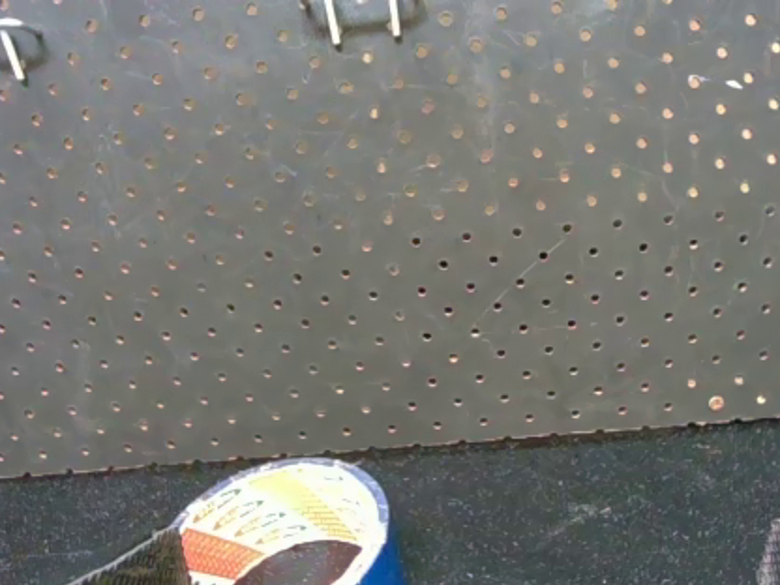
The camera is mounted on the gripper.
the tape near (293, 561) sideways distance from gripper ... left: 8.8 cm
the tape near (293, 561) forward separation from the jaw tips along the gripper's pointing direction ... 13.2 cm
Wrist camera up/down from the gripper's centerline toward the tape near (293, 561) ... down
